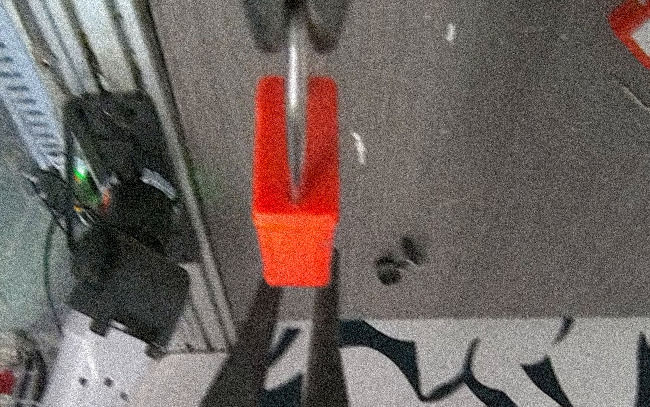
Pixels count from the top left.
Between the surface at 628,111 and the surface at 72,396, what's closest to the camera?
the surface at 72,396
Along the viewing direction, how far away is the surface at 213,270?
58 cm
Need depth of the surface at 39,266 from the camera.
56 cm
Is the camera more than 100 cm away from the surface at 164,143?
no
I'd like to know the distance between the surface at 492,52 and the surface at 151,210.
30 cm
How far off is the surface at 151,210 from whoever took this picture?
44 cm
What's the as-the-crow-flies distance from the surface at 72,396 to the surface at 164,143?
21 cm
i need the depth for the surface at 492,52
40 cm
